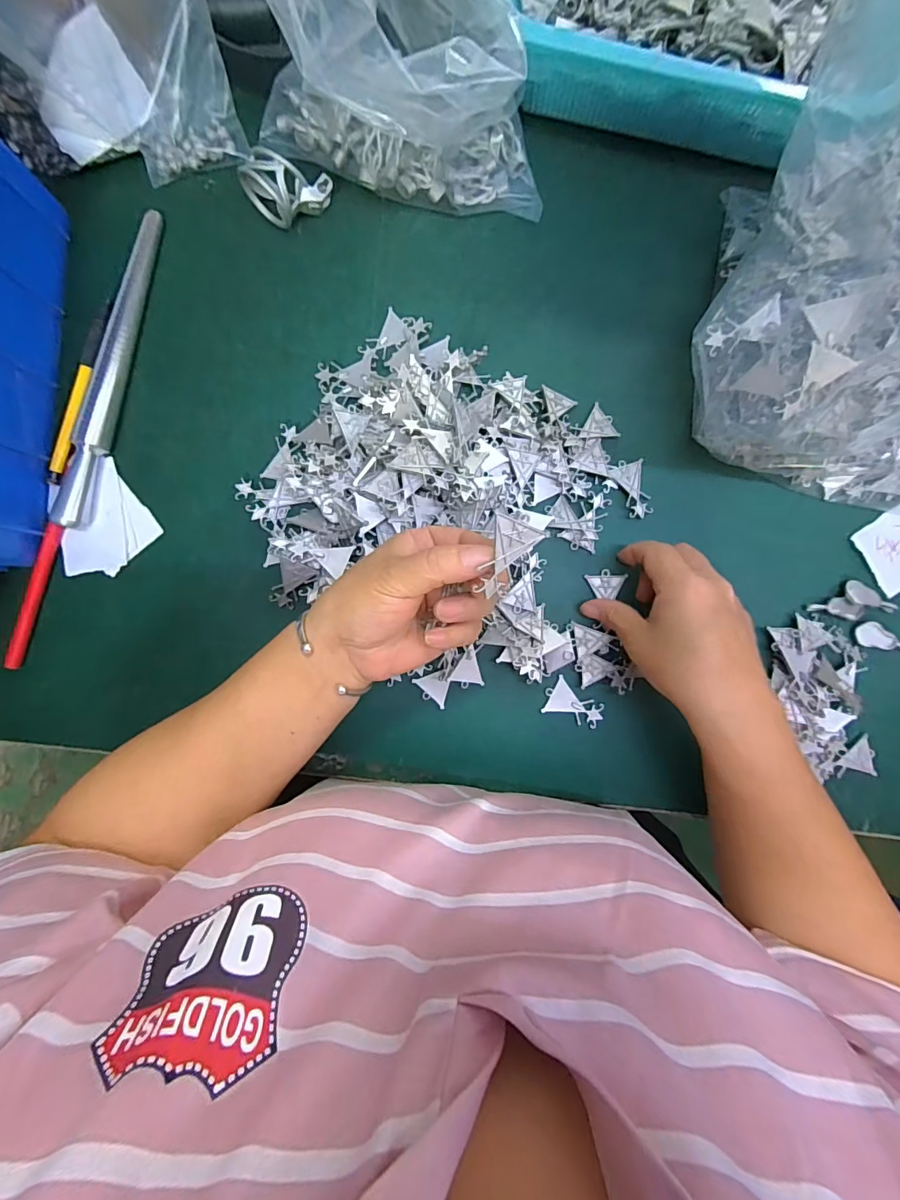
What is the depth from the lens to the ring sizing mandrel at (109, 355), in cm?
33.8
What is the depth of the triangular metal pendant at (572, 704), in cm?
34.4
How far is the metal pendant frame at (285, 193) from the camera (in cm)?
33.1
